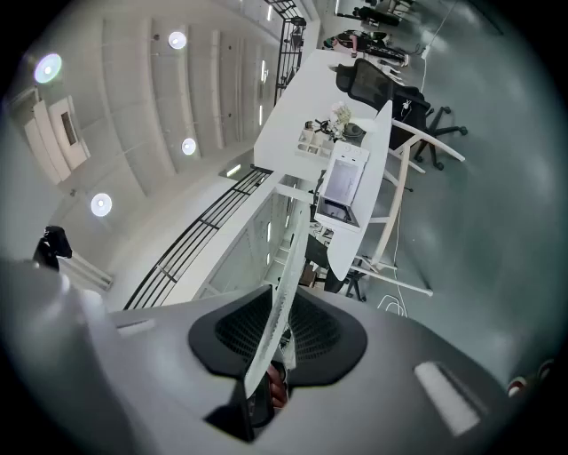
Can you tell how far the surface at [339, 203] is from the camera? Tell me briefly.

Estimated at 93 centimetres.

Tell me the distance from the viewpoint to the surface at [373, 144]. Answer in a sentence.

It's roughly 76 centimetres from the lens.

Please report the distance between the lens and the surface at [179, 173]. Answer in a sentence.

That's 429 centimetres.

What's farther from the viewpoint: the surface at [405, 173] or the surface at [189, 249]? Answer in a sentence.

I'd go with the surface at [189, 249].

dist the surface at [205, 169] to the surface at [339, 203]? Tell me briefly.

568 centimetres or so.

Which sits closer to the camera, the surface at [205, 169] or the surface at [258, 117], in this frame? Tell me briefly.

The surface at [205, 169], it seems.

